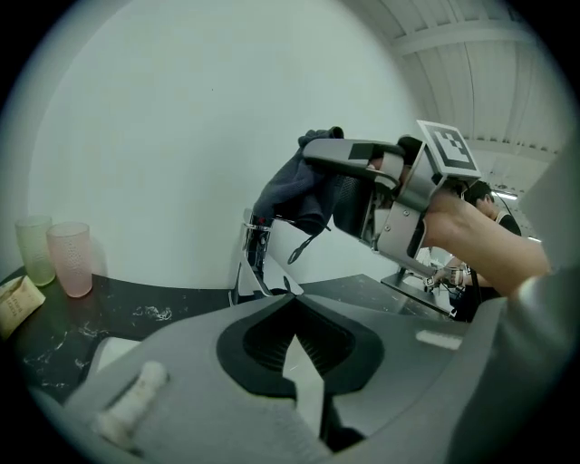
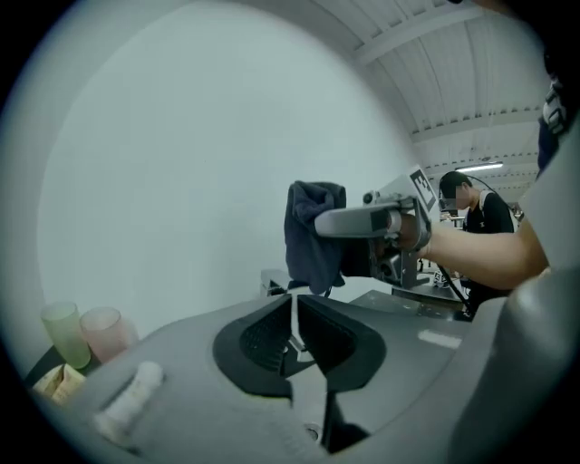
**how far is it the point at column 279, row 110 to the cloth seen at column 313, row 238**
I get 15.3 inches.

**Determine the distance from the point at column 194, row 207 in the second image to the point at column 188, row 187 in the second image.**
About 1.5 inches, straight-line.

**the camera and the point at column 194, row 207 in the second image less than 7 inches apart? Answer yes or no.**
No

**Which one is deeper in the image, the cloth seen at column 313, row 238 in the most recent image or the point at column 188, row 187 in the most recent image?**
The point at column 188, row 187 in the most recent image, I'd say.

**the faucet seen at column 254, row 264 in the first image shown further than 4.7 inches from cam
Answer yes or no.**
Yes

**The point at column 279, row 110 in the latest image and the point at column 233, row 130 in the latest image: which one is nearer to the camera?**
Should be the point at column 233, row 130 in the latest image.

